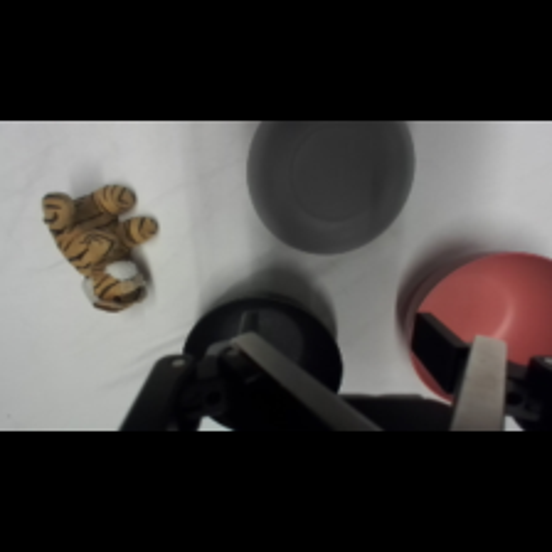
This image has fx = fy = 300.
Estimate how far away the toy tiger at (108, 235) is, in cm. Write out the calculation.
Real size ≈ 12.5 cm
Edges: (84, 195), (145, 297)
Apparent size = √((145 − 84)² + (297 − 195)²) = 119 px
Distance from the camera = focal length × real size / apparent size = 300 × 12.5 / 119 = 31.5 cm
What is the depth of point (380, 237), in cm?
34.0
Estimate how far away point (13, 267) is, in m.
0.367
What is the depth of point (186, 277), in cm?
36.3
